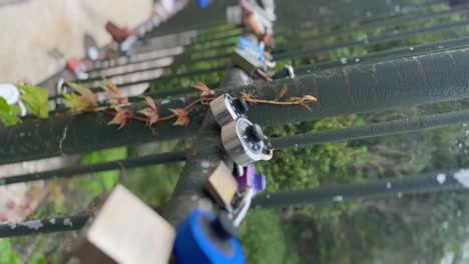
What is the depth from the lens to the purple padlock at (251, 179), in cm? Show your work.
Edge pixels: (234, 176), (265, 176)
Actual span across the line of sight ≈ 4.5 cm
Apparent span = 265 - 234 = 31 px
Focal length ≈ 400 px
Depth = focal length × actual span / apparent span = 400 × 4.5 / 31 = 58.1 cm
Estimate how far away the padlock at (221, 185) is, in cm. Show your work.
Edge pixels: (207, 178), (232, 209)
Actual span across the line of sight ≈ 4.8 cm
Apparent span = √((232 - 207)² + (209 - 178)²) = 40 px
Depth = focal length × actual span / apparent span = 400 × 4.8 / 40 = 48.0 cm
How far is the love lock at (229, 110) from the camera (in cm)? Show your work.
Edge pixels: (213, 115), (243, 99)
Actual span across the line of sight ≈ 4.9 cm
Apparent span = √((243 - 213)² + (115 - 99)²) = 34 px
Depth = focal length × actual span / apparent span = 400 × 4.9 / 34 = 57.6 cm
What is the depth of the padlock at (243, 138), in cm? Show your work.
Edge pixels: (233, 120), (255, 162)
Actual span across the line of sight ≈ 6.5 cm
Apparent span = √((255 - 233)² + (162 - 120)²) = 47 px
Depth = focal length × actual span / apparent span = 400 × 6.5 / 47 = 55.3 cm
